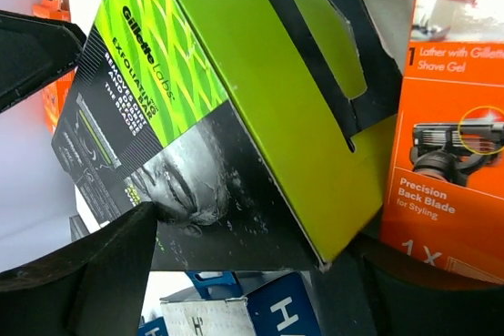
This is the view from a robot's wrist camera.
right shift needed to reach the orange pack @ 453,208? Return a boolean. true
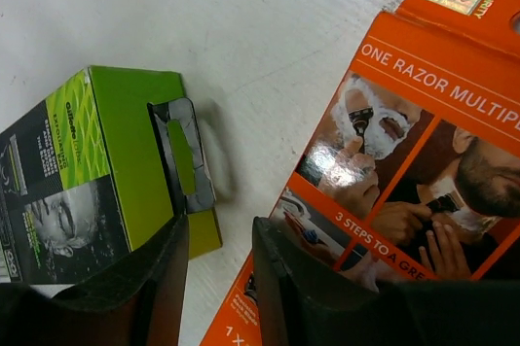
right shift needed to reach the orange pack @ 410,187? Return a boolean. true
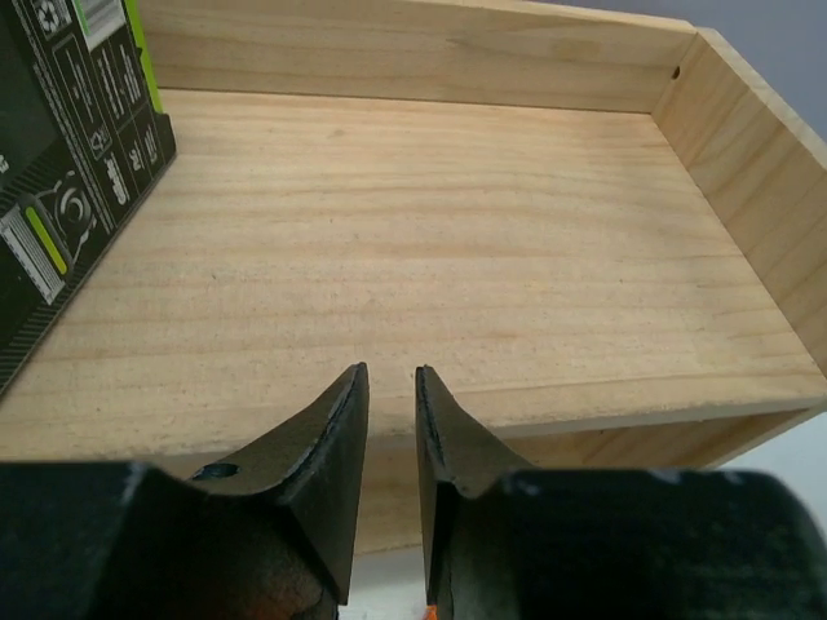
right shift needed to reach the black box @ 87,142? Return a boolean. false
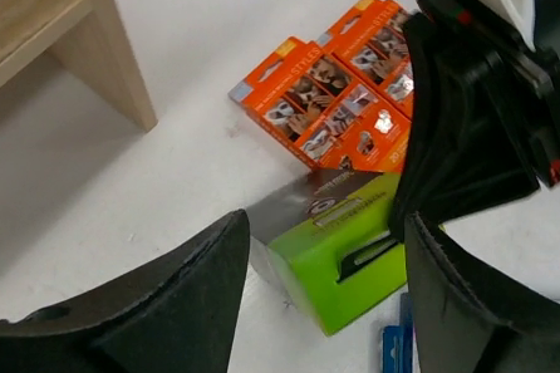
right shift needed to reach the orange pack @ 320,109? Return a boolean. false
